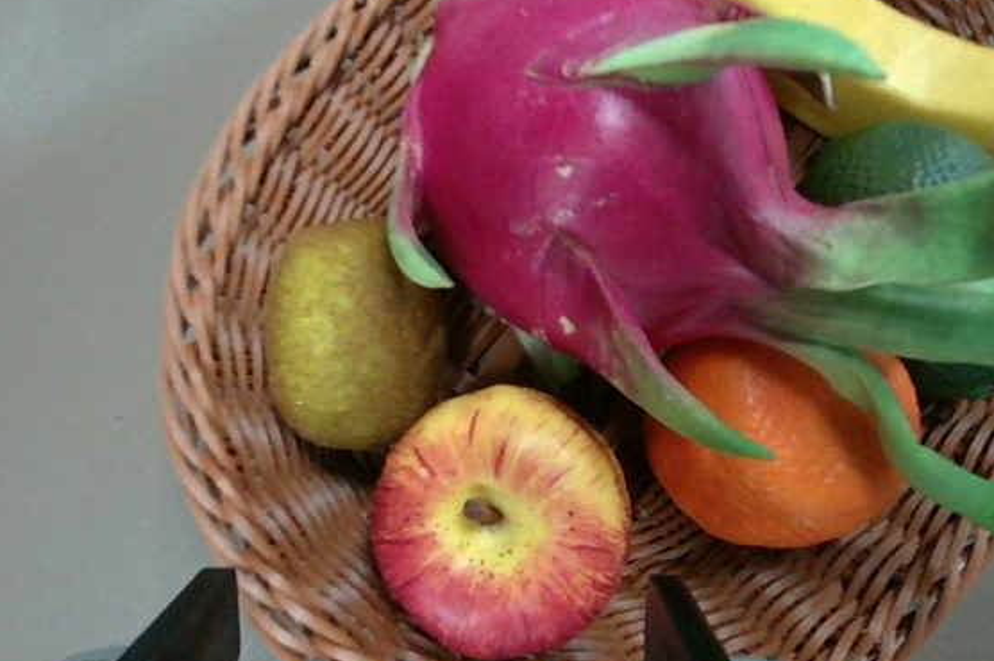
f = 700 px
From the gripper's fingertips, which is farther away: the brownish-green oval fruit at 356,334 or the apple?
the brownish-green oval fruit
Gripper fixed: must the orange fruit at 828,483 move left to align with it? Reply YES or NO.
YES
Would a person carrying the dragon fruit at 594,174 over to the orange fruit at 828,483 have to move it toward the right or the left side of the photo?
right
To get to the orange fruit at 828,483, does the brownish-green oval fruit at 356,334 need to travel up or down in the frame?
down
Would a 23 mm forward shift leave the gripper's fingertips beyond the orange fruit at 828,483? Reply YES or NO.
YES
